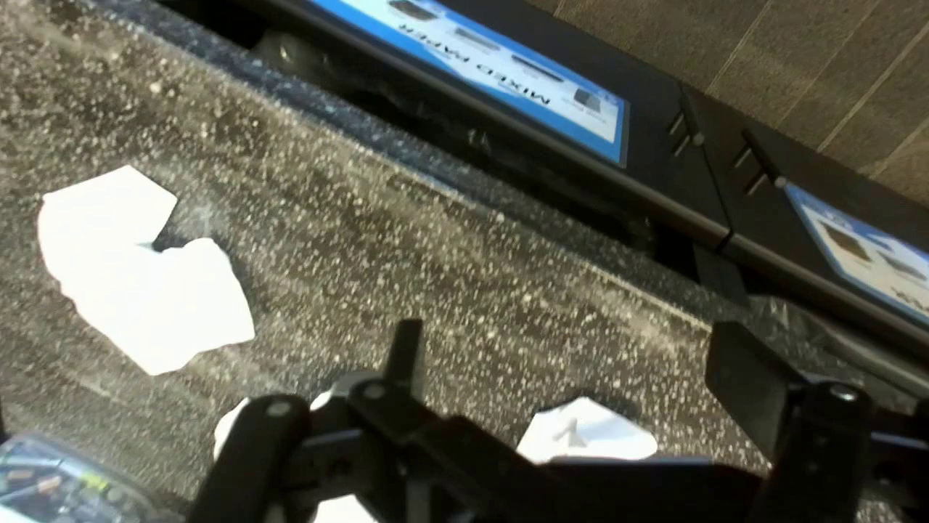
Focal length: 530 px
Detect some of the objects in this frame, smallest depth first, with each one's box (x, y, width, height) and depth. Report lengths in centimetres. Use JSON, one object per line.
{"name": "crumpled white paper", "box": [38, 166, 217, 210], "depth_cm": 28.6}
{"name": "crumpled white paper", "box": [517, 397, 141, 67], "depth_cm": 28.8}

